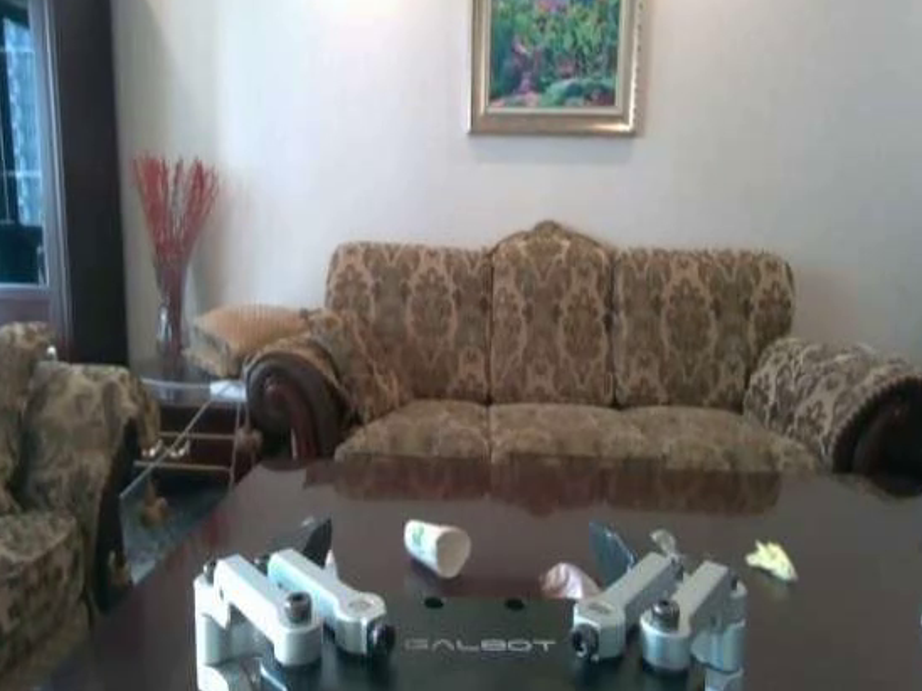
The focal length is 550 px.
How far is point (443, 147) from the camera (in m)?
2.684
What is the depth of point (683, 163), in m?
2.583
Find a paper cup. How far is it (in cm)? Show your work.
Position in the image: (436, 543)
Edge pixels: (404, 545), (471, 556)
Size in pixels = √((471 - 404)² + (556 - 545)²) = 68 px
Actual size ≈ 12.3 cm
Distance from the camera = focal length · actual size / size in pixels = 550 · 12.3 / 68 = 99.5 cm
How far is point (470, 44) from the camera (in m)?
2.602
